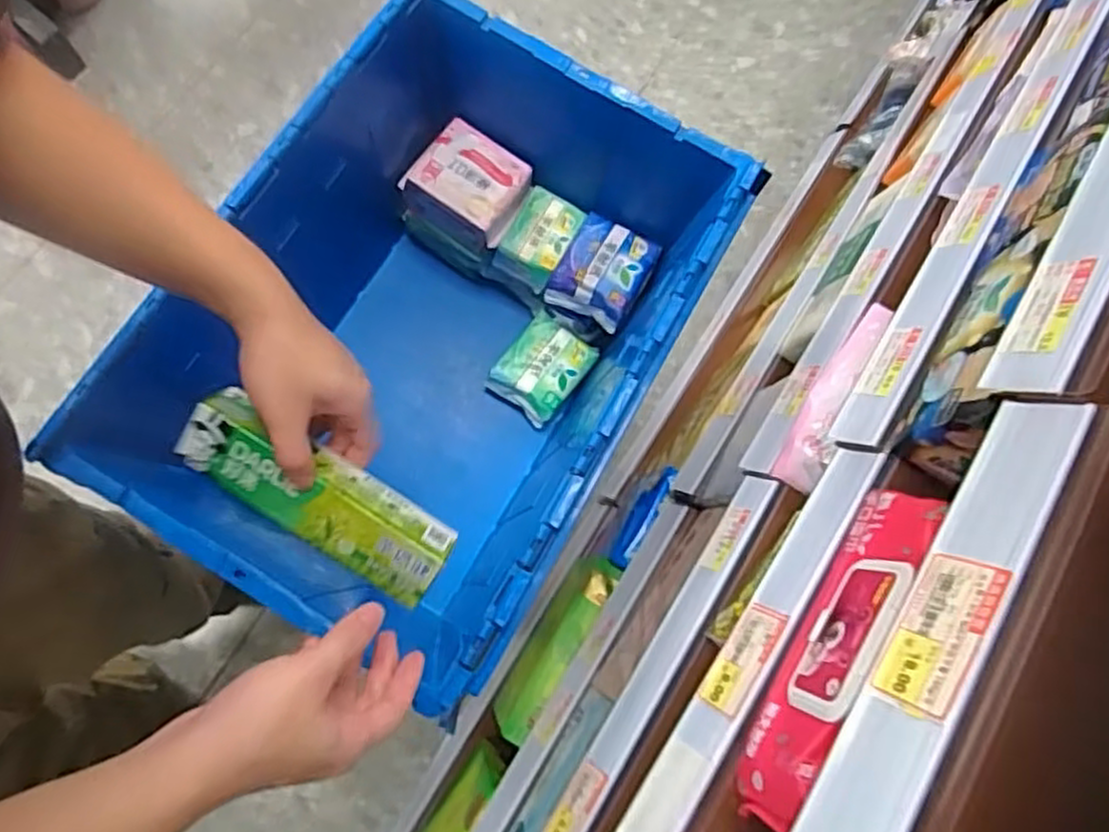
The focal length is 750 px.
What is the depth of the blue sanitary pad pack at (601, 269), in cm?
91.3
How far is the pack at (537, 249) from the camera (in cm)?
95.8
